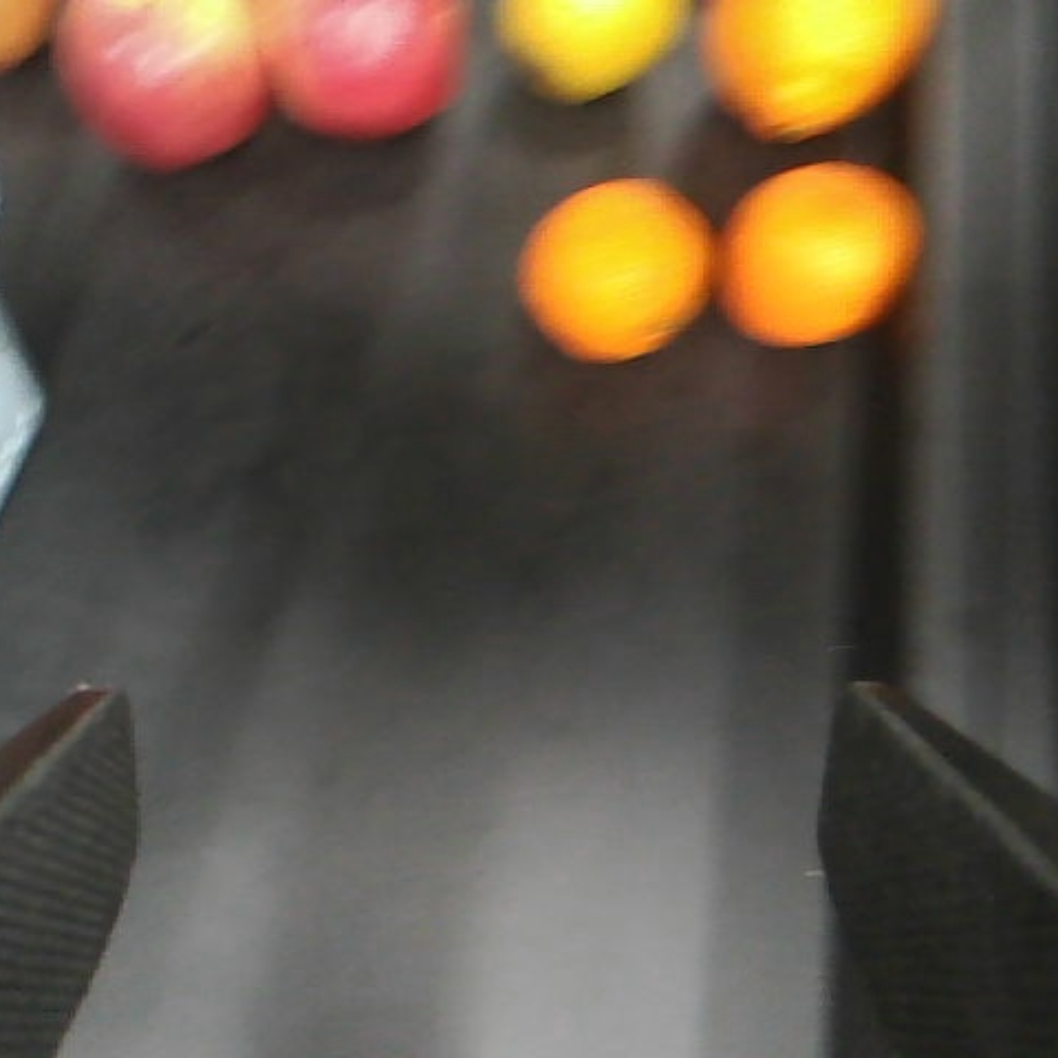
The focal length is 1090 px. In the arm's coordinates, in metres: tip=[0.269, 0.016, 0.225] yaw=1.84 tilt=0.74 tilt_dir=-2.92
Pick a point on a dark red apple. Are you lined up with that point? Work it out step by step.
Dark red apple: at (162, 76)
Where the gripper would land if lowered vertically: (427, 874)
Offset right in the picture ≈ -0.126 m
Offset up in the picture ≈ 0.329 m
Picture right, in the arm's axes = (cos(yaw), sin(yaw)) = (cos(1.84), sin(1.84)) = (-0.266, 0.964)
Picture up, in the arm's axes = (-sin(yaw), cos(yaw)) = (-0.964, -0.266)
Move = offset right · picture right + offset up · picture up = -0.126 · (-0.266, 0.964) + 0.329 · (-0.964, -0.266) = (-0.284, -0.209) m
Target = tip + move = (0.269, 0.016) + (-0.284, -0.209) = (-0.015, -0.193) m
Length of the move = √((-0.284)² + (-0.209)²) = 0.353 m
Lined up (within 0.02 m)? 0.353 ≥ 0.02, so no
